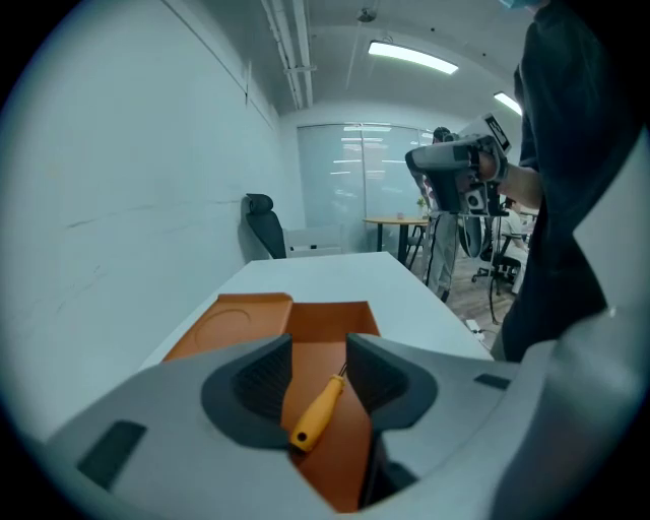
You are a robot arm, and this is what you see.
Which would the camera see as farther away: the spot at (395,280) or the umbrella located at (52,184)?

I can't spot any umbrella.

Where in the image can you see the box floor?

(315,335)

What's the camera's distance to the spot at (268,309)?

About 21.7 cm

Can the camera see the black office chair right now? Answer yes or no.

Yes

